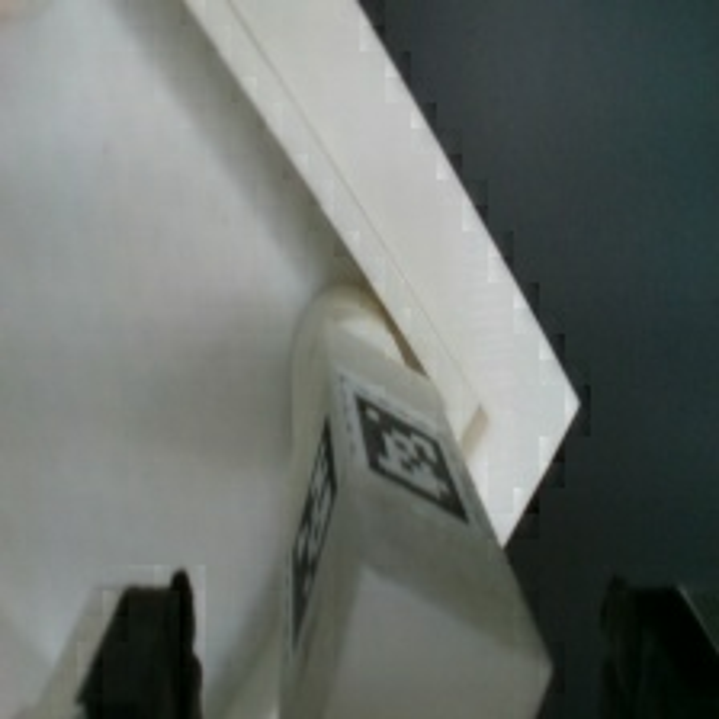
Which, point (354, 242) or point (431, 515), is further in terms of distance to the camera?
point (354, 242)

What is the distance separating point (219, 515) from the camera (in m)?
0.17

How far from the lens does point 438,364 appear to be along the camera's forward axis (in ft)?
0.46

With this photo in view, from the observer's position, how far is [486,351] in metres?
0.14

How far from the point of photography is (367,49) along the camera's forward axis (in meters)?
0.12

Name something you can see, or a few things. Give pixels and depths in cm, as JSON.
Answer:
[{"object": "leg", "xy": [402, 531], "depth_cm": 7.9}]

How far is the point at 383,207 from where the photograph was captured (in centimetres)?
13.0

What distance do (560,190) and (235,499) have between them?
0.396ft

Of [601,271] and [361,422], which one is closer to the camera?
[361,422]

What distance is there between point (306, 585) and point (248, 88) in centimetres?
6.9

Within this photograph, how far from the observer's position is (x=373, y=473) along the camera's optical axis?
0.09m

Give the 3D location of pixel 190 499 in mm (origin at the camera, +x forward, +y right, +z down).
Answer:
(164, -56, 26)

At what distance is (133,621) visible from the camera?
7.3 cm

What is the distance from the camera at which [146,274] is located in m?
0.15

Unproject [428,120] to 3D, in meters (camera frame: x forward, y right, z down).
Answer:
(0.157, 0.020, -0.041)

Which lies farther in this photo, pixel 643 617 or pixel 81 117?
pixel 81 117

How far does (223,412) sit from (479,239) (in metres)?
0.09

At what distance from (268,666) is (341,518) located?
104 mm
